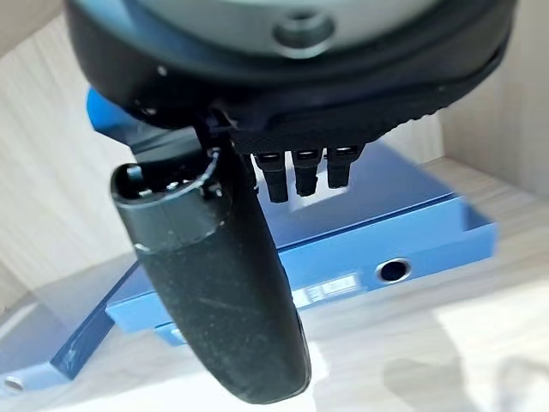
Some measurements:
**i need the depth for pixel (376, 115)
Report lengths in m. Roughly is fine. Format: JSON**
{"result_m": 0.06}

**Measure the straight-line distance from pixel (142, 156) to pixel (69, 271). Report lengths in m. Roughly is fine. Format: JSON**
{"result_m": 0.61}

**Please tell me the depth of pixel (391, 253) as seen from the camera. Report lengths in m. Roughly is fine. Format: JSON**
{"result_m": 0.21}

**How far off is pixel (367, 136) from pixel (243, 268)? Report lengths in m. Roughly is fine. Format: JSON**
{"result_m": 0.05}

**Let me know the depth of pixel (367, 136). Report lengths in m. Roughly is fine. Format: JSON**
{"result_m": 0.08}

